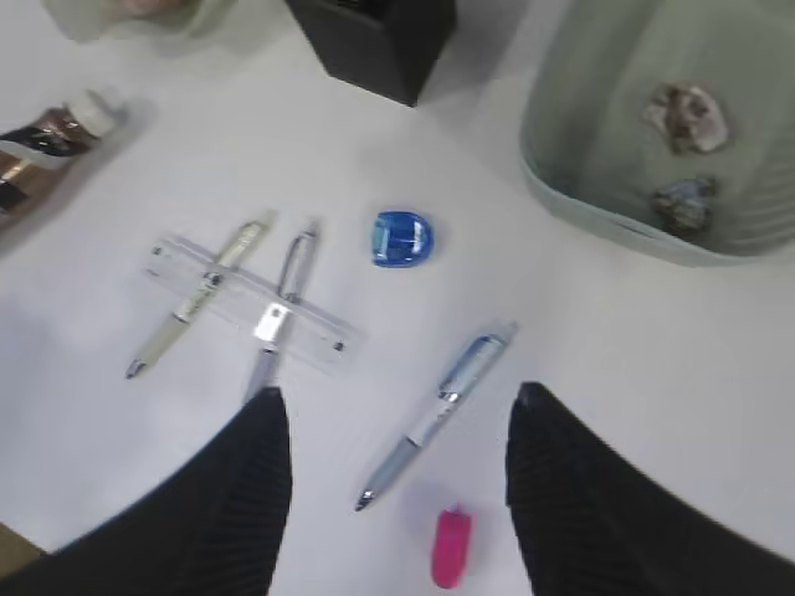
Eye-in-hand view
[request] I want to touch the pink sharpener @ (454, 528). How should I move, in my own frame?
[reply] right: 1.4 inches, down: 8.1 inches, forward: 6.3 inches
[request] Give the along-axis distance from the fingertip plane to the pen @ (487, 348).
[reply] 9.0 inches
[request] Which way is the pen @ (487, 348) from the gripper, left or right?
[reply] right
